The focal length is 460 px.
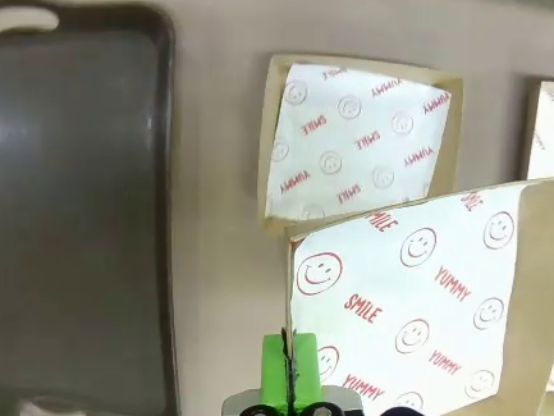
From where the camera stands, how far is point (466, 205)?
0.533ft

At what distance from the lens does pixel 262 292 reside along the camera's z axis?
15.10 inches

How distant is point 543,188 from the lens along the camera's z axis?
6.52 inches

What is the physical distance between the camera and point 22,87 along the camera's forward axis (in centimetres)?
33.5

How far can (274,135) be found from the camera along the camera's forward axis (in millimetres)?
350

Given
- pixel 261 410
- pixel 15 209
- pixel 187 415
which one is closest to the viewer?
pixel 261 410

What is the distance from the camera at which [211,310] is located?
38.8cm

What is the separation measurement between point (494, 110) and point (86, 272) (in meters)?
0.37

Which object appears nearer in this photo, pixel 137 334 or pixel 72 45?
pixel 72 45

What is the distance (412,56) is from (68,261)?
33.0 centimetres

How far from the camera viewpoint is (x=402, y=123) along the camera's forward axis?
0.35m

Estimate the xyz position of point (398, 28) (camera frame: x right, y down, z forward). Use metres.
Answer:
(0.092, -0.139, 0.331)

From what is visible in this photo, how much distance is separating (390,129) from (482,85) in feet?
0.29

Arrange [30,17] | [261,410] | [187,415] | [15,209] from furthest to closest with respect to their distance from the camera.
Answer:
[187,415]
[15,209]
[30,17]
[261,410]

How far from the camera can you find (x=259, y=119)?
34.8cm

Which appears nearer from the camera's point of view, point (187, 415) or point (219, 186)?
point (219, 186)

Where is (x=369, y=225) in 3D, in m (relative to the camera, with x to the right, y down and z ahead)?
(0.030, 0.006, 0.148)

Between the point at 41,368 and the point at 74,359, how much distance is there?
0.145ft

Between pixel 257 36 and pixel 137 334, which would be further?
pixel 137 334

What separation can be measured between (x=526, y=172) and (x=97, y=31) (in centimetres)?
36.5

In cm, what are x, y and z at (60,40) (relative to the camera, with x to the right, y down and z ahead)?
(-17.4, -13.4, 32.7)

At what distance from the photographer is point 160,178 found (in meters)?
0.35

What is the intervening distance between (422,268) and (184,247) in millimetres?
248
